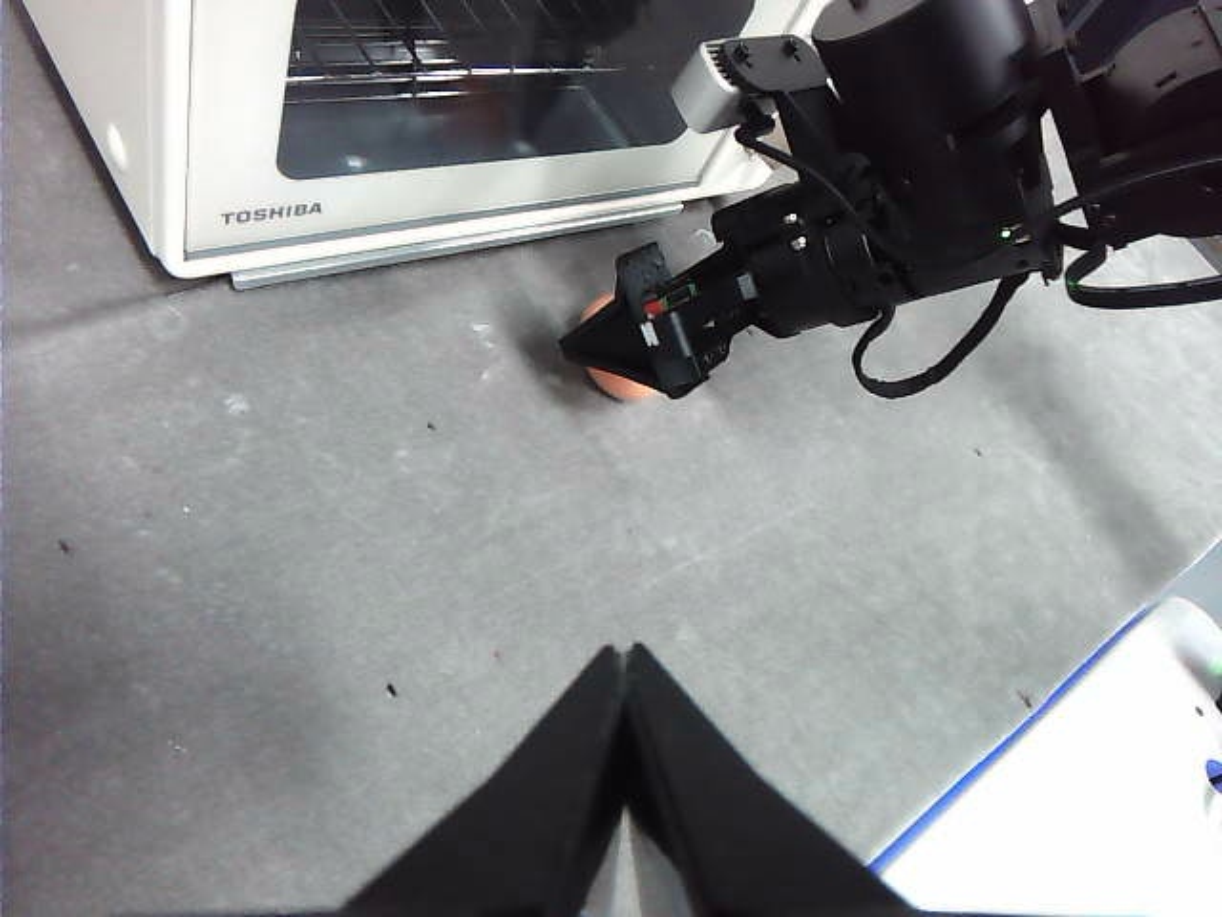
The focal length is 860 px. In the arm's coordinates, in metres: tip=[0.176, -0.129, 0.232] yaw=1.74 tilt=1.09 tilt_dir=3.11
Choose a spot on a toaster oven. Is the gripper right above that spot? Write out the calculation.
Toaster oven: at (281, 138)
Going straight down, the gripper lands: below the image
Error right in the image ≈ -0.102 m
Error up in the image ≈ 0.253 m
Image right, in the arm's axes = (cos(yaw), sin(yaw)) = (cos(1.74), sin(1.74)) = (-0.168, 0.986)
Image up, in the arm's axes = (-sin(yaw), cos(yaw)) = (-0.986, -0.168)
Move = error right × image right + error up × image up = -0.102 × (-0.168, 0.986) + 0.253 × (-0.986, -0.168) = (-0.232, -0.143) m
New position = tip + move = (0.176, -0.129) + (-0.232, -0.143) = (-0.056, -0.272) m
Length of the move = √((-0.232)² + (-0.143)²) = 0.273 m
Lined up (within 0.02 m)? 0.273 ≥ 0.02, so no
